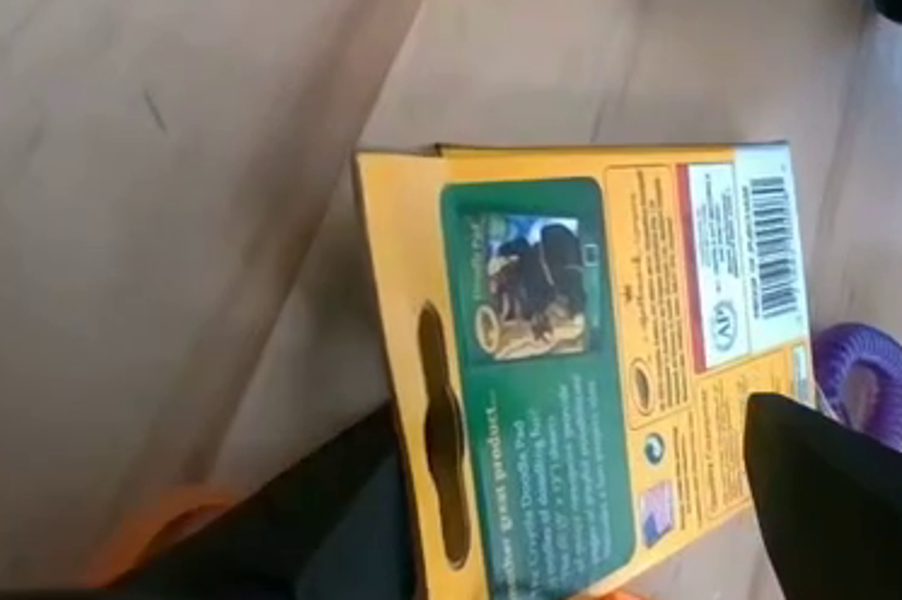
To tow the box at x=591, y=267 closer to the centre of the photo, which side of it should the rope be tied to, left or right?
Left.
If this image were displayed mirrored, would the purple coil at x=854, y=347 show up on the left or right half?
Left.
